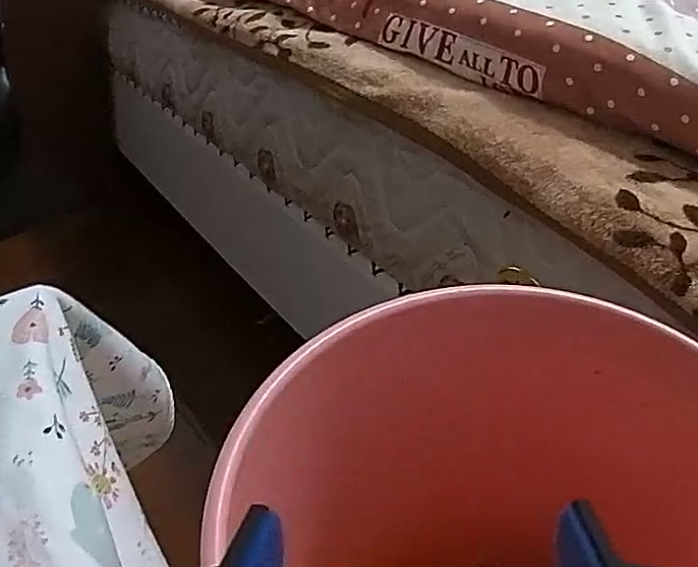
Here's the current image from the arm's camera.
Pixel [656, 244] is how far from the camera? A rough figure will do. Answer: 0.38 m
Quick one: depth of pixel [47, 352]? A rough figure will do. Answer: 0.25 m
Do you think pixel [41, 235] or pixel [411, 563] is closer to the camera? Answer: Pixel [411, 563]
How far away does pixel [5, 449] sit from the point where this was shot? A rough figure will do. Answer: 0.21 m
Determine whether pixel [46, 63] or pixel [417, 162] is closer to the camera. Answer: Pixel [417, 162]
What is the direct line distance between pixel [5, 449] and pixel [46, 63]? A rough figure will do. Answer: 1.02 m
